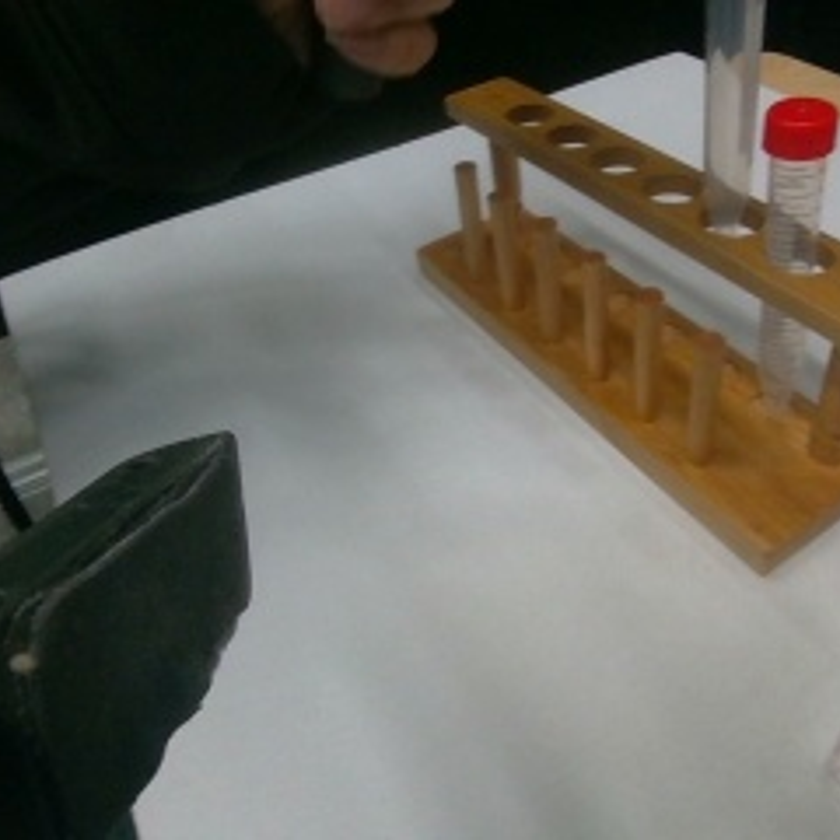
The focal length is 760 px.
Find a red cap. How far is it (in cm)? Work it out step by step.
Pixel: (799, 117)
Opposite edges: (768, 129), (834, 129)
Size in pixels = 834 - 768 = 66 px
Actual size ≈ 1.8 cm
Depth = focal length * actual size / size in pixels = 760 * 1.8 / 66 = 20.7 cm
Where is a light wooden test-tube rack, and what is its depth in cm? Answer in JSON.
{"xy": [768, 470], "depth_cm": 27.5}
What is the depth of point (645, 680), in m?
0.24
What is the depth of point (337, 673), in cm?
24.6
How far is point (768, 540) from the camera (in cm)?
25.3
